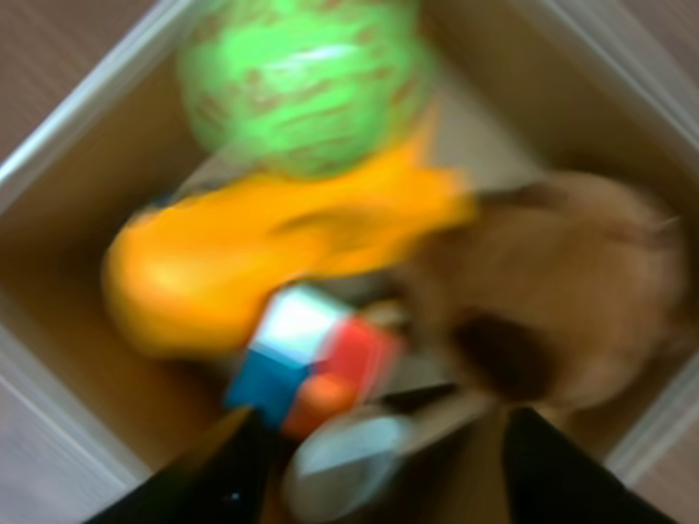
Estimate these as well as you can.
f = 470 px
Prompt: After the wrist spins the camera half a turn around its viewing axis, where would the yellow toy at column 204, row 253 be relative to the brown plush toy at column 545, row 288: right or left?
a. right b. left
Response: a

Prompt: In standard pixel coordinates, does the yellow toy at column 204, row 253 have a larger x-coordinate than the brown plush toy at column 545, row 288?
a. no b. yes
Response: a

